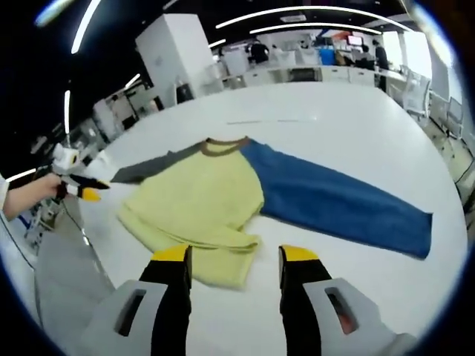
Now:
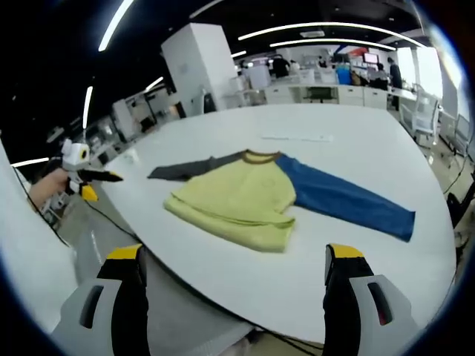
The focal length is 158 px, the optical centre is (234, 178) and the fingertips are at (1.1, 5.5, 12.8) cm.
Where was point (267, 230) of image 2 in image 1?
[218, 256]
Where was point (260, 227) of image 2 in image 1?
[210, 251]
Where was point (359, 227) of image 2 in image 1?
[360, 246]
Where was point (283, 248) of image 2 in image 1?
[241, 286]
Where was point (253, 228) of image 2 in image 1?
[202, 251]
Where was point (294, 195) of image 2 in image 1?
[261, 199]
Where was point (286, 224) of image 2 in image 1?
[245, 249]
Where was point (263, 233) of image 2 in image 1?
[212, 261]
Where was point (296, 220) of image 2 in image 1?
[261, 242]
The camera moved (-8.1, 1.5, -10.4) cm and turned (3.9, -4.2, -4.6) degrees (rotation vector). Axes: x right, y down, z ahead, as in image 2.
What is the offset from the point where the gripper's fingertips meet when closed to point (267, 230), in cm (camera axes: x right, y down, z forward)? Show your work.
In image 1: (218, 256)
Lens distortion: too large to triangulate
Depth ≈ 28.4 cm
Right of the camera ≈ 6.3 cm
Down from the camera ≈ 9.9 cm
From the fingertips = (right, down, depth) - fingertips = (6.3, 9.9, 28.4) - (1.1, 5.5, 12.8) = (5.2, 4.4, 15.6) cm
If I closed now, would that point be between the fingertips? no
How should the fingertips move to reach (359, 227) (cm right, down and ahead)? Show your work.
In image 1: (360, 246)
Lens distortion: too large to triangulate
Depth ≈ 22.4 cm
Right of the camera ≈ 24.3 cm
Down from the camera ≈ 9.6 cm
From the fingertips = (right, down, depth) - fingertips = (24.3, 9.6, 22.4) - (1.1, 5.5, 12.8) = (23.2, 4.1, 9.6) cm
If I closed now, would that point be between the fingertips? no
